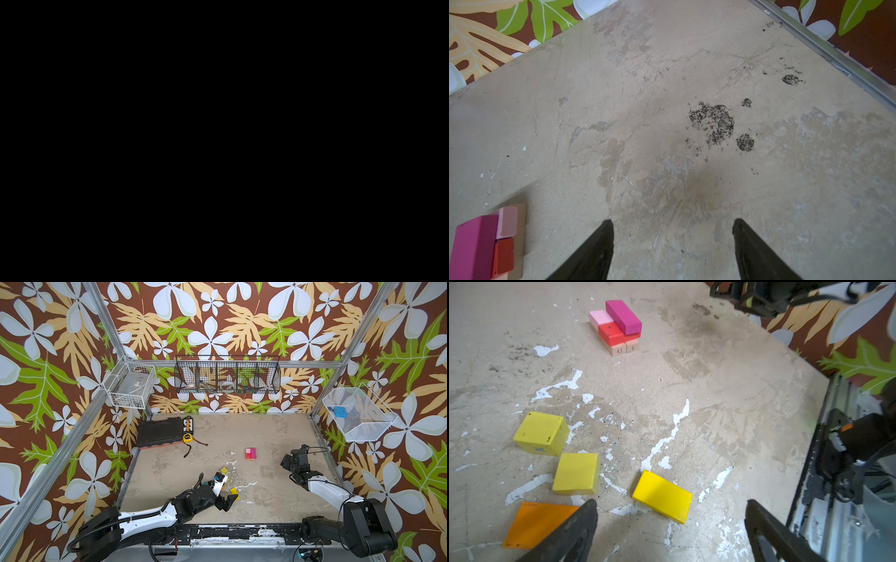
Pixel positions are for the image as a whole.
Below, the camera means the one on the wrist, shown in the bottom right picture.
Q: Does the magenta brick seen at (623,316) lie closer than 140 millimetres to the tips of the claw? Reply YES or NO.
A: NO
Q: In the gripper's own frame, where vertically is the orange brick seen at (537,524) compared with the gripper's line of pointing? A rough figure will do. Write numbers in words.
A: down: thirty-six millimetres
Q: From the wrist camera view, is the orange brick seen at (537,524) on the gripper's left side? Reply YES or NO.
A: YES
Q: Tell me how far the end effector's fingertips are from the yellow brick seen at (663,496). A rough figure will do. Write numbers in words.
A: sixty-nine millimetres
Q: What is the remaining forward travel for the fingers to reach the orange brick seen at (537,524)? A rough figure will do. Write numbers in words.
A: sixteen millimetres
